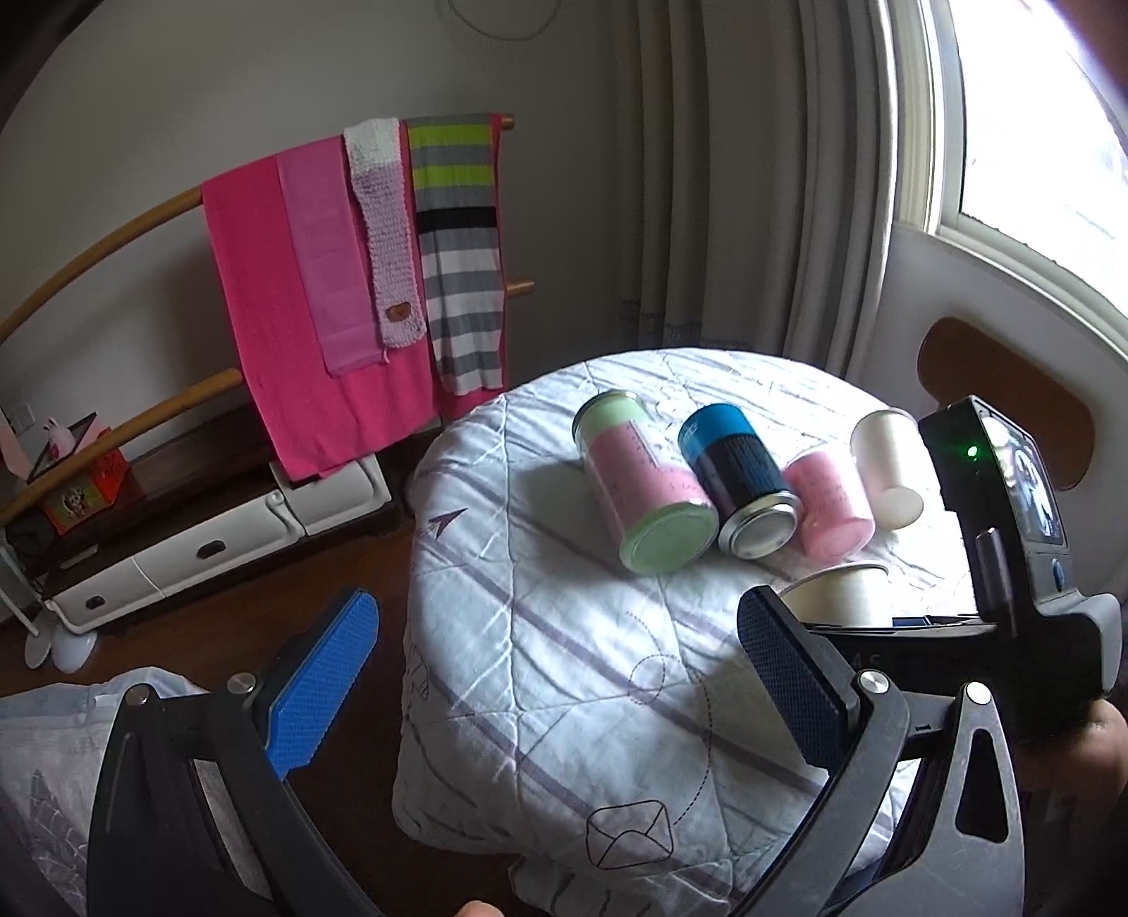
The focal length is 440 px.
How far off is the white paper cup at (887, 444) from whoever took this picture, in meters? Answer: Roughly 0.286m
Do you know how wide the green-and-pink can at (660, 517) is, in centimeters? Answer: Roughly 6.3cm
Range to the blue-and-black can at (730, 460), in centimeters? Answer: Roughly 28.4cm
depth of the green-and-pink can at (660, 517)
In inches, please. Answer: Roughly 9.7in
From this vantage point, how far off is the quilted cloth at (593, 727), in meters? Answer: Roughly 0.199m
